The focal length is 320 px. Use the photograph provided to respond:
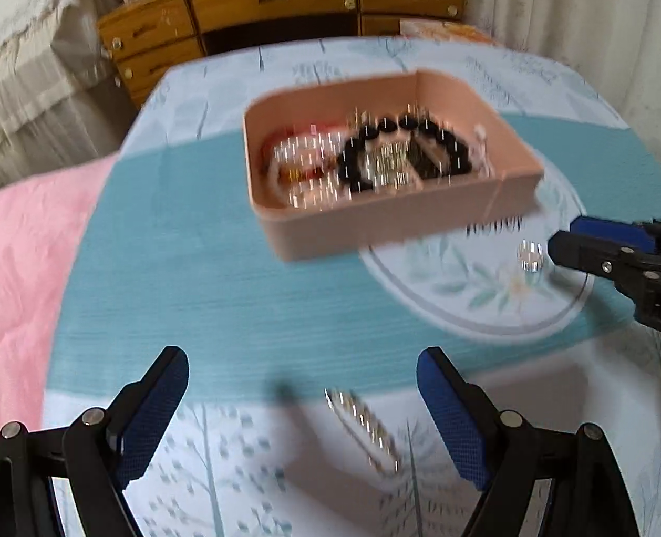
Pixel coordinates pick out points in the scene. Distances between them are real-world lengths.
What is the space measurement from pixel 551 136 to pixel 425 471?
0.319 m

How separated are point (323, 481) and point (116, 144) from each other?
1.318 m

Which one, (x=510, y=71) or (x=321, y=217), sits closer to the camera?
(x=321, y=217)

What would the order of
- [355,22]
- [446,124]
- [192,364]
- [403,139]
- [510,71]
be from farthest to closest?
[355,22] → [510,71] → [446,124] → [403,139] → [192,364]

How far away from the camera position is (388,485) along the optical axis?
13.0cm

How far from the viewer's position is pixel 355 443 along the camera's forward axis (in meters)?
0.142

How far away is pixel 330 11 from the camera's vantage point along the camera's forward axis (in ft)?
2.433

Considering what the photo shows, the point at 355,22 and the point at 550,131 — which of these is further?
the point at 355,22

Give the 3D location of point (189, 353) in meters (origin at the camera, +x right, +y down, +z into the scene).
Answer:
(-0.080, 0.049, 0.168)

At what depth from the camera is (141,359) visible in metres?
0.165

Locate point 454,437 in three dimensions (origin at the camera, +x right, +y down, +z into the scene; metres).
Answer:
(0.038, 0.050, 0.081)

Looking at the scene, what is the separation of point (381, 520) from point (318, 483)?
0.038m

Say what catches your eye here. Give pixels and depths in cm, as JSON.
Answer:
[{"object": "silver bar clip", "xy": [364, 428], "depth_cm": 14.4}]

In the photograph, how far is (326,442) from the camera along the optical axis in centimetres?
14.2

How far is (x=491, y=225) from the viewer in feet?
0.663

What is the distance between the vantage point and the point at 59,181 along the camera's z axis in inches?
18.13

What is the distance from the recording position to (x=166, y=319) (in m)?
0.178

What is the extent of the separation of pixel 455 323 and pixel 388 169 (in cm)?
11.3
